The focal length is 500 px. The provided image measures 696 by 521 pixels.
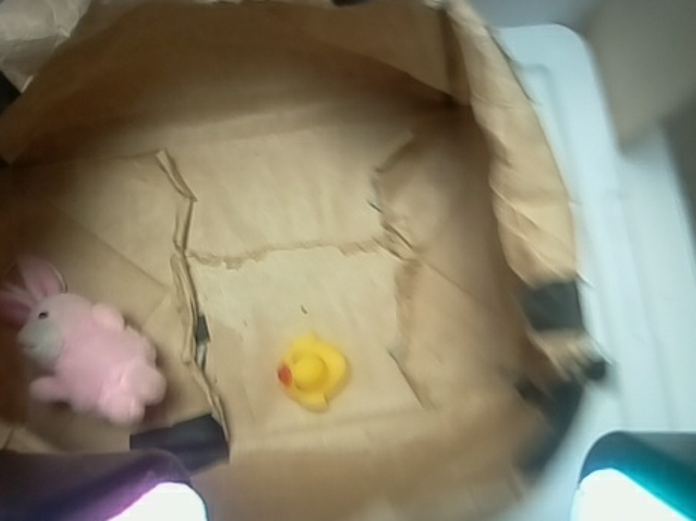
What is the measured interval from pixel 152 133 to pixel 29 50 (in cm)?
8.2

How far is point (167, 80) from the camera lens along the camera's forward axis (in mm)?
252

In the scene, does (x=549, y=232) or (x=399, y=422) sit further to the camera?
(x=399, y=422)

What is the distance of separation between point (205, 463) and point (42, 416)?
0.081m

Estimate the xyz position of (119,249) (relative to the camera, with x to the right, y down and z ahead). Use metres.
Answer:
(-0.115, -0.006, 0.253)

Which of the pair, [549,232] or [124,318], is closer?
[549,232]

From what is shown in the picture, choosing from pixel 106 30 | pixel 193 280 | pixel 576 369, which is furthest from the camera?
pixel 193 280

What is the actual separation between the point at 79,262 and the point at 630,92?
297 mm

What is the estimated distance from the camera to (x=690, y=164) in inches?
11.07

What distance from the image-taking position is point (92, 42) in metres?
0.213

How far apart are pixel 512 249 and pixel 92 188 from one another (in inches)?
8.32

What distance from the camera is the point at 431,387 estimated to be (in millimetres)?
246

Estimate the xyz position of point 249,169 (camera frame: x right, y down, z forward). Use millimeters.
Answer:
(-51, -48, 265)

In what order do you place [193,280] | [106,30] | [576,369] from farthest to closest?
[193,280] > [106,30] > [576,369]

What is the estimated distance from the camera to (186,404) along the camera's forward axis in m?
0.239

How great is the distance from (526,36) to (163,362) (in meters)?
0.266

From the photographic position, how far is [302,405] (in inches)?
9.61

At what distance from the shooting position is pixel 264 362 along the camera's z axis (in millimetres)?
247

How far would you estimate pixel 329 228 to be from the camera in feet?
0.858

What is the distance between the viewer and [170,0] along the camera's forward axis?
20.2 cm

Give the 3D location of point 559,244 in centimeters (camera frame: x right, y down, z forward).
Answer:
(6.8, -0.5, 15.6)

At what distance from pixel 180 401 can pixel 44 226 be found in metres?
0.112
